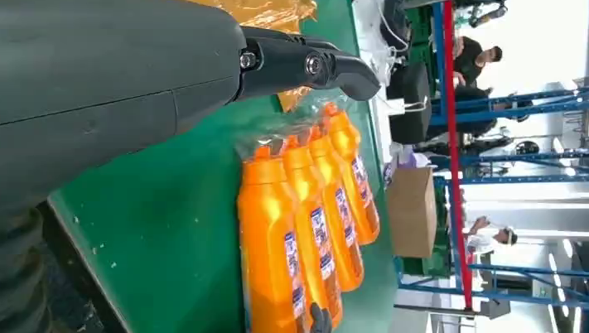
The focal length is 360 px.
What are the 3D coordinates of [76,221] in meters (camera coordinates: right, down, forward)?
(-0.161, 0.041, 0.255)

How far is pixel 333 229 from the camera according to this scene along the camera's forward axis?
54.1cm

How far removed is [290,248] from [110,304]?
7.54 inches

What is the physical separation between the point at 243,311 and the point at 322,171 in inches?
8.80

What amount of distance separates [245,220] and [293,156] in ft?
0.339

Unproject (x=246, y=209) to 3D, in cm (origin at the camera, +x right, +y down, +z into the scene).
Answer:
(-5.5, 5.0, 40.3)

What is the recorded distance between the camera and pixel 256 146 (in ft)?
1.401

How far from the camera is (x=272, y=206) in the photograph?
1.302ft

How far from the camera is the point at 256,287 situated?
0.392 metres

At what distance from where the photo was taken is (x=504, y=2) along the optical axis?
3.396m

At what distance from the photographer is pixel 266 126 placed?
0.503m

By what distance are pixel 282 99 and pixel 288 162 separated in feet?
0.434

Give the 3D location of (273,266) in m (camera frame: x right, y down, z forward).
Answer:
(-0.023, 0.111, 0.390)

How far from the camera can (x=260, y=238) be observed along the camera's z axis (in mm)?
393

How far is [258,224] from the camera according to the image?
39.4cm

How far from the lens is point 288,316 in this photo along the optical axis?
0.386 meters
